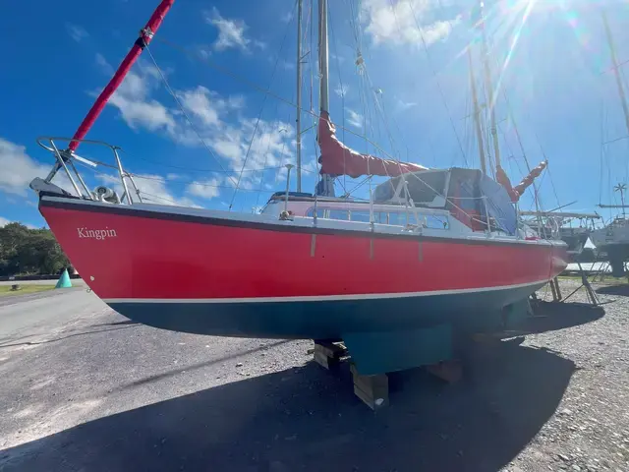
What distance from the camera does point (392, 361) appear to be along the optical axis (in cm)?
330

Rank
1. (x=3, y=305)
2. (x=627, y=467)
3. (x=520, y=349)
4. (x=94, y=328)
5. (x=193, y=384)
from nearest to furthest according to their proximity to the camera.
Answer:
(x=627, y=467) → (x=193, y=384) → (x=520, y=349) → (x=94, y=328) → (x=3, y=305)

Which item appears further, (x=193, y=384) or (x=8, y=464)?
(x=193, y=384)

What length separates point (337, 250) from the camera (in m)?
2.90

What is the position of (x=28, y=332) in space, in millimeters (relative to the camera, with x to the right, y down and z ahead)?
(-7570, 2558, 7539)

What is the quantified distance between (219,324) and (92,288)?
1.19 m

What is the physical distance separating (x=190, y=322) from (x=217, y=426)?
1.16 m

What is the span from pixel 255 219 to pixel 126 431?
8.42ft

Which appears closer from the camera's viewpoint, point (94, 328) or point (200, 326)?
point (200, 326)

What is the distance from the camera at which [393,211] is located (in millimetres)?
4363

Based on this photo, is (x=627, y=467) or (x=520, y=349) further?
(x=520, y=349)

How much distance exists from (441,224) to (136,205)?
403 cm

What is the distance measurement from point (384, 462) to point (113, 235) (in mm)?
3035

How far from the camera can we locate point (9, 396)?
3.84 meters

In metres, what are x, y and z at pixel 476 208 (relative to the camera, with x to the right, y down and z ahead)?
(2.81, -0.47, 4.96)

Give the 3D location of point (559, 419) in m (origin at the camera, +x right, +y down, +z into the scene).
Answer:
(2.44, 1.82, 2.83)

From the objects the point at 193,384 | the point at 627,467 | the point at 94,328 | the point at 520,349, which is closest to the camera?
the point at 627,467

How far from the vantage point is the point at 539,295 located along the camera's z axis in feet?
36.5

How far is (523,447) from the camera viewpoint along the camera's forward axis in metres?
2.44

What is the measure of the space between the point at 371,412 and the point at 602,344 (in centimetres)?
493

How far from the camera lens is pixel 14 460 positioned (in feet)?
8.25

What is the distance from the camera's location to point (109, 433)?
2.91m

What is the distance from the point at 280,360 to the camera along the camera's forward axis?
4.97 metres
